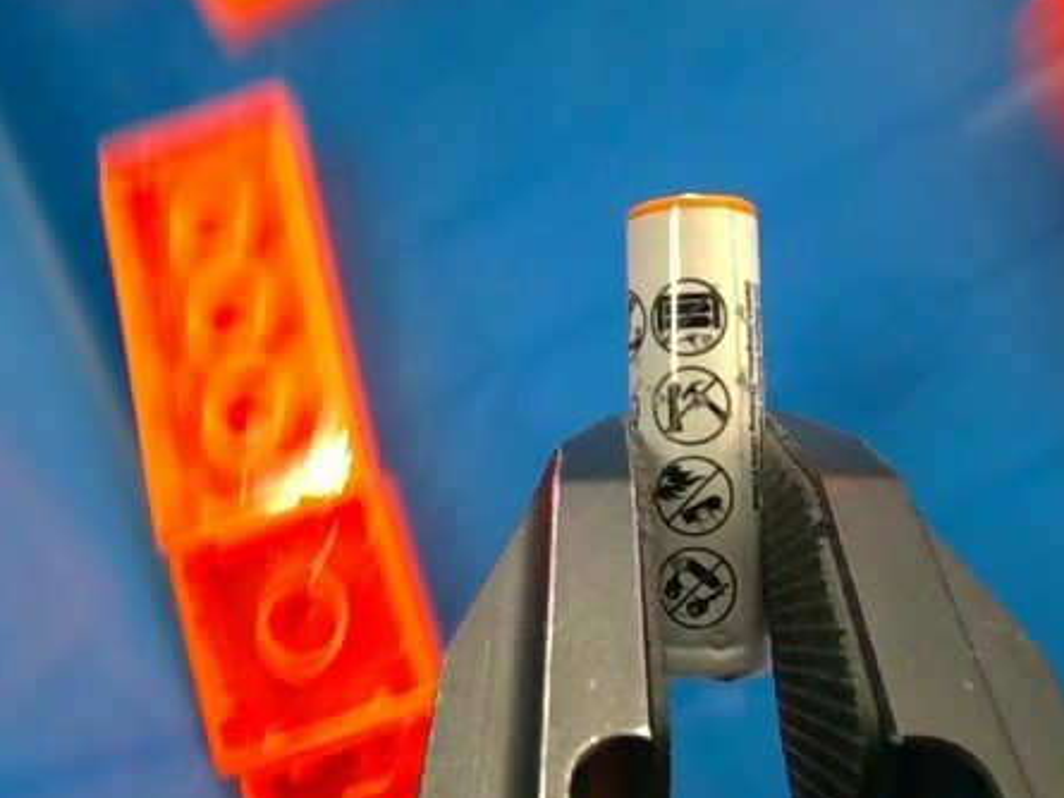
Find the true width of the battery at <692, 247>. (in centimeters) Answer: 1.2
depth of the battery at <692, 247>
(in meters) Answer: 0.097
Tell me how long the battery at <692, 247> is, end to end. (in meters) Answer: 0.049
